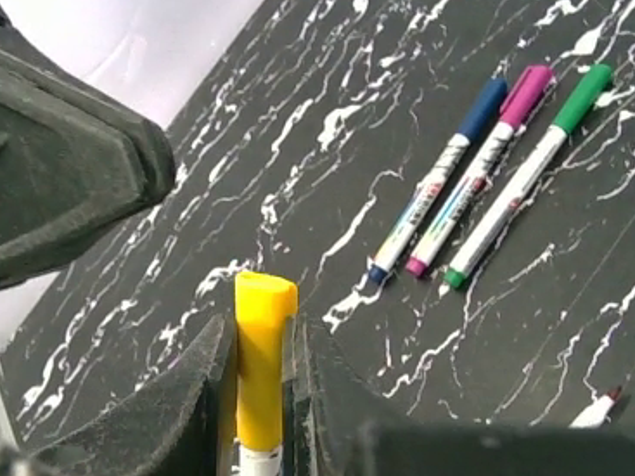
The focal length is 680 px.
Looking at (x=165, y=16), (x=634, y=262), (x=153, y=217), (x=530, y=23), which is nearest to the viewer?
(x=634, y=262)

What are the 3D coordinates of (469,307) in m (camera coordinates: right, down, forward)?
(0.076, 0.035, 0.344)

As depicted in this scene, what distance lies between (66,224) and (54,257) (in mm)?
17

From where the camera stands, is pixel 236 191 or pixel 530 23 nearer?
pixel 530 23

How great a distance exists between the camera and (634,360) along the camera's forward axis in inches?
10.95

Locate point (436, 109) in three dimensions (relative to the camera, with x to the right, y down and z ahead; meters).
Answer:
(0.077, -0.083, 0.444)

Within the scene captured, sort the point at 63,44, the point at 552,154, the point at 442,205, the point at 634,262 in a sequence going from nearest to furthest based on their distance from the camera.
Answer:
the point at 634,262 < the point at 552,154 < the point at 442,205 < the point at 63,44

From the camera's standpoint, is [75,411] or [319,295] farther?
[75,411]

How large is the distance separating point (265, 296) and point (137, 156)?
4.0 centimetres

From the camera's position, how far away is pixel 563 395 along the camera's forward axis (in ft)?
0.948

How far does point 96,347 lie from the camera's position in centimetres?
56.4

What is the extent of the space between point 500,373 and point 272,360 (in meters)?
0.197

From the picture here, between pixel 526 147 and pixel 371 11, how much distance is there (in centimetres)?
24.5

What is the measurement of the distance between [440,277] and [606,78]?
0.135m

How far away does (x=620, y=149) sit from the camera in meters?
0.338

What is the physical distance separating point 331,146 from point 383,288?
148 mm

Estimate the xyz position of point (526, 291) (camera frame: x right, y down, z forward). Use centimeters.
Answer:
(10.0, 2.6, 32.8)

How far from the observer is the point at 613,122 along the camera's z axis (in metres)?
0.349

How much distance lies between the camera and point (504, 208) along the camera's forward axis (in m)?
0.353

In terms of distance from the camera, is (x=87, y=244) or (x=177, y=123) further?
(x=177, y=123)

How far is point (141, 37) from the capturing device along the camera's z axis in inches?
27.63

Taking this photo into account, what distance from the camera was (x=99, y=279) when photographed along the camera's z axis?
24.70 inches

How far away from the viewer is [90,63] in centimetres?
68.4
